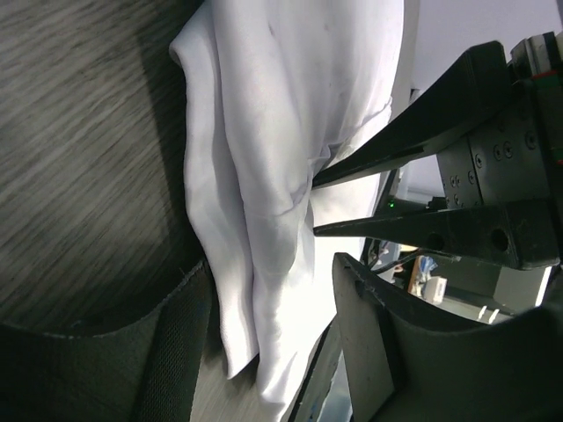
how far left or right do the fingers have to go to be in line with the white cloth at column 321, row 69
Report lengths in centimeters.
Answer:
2.2 centimeters to the right, roughly.
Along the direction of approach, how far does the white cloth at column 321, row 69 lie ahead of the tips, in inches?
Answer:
About 2.6 inches.
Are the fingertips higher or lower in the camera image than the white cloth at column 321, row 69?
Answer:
The fingertips are lower in the camera image.
